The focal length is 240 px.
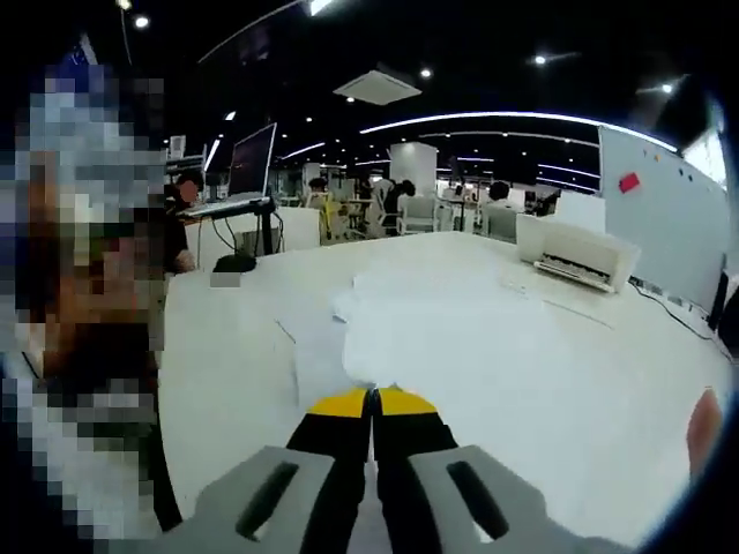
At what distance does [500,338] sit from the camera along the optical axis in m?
0.272

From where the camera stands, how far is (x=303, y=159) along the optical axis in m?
4.927

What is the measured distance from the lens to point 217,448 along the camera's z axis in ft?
0.388

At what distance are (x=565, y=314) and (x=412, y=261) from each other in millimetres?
370

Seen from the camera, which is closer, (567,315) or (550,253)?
(567,315)

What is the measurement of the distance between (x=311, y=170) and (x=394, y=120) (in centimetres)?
209.5

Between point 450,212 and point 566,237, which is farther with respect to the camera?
point 450,212

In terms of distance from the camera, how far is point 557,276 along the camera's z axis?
0.531 meters

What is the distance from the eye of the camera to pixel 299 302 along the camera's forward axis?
350 mm

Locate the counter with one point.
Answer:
(601,381)

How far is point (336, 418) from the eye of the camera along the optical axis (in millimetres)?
84

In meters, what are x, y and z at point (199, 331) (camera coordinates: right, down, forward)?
(-0.225, 0.068, 0.255)

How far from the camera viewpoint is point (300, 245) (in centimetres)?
212.2

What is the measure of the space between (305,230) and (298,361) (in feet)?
6.644

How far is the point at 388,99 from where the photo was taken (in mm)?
3016

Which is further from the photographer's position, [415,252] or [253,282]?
[415,252]

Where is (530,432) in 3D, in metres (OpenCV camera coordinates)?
(0.130, 0.125, 0.137)

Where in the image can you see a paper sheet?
[381,346]

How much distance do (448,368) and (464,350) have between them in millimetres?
40
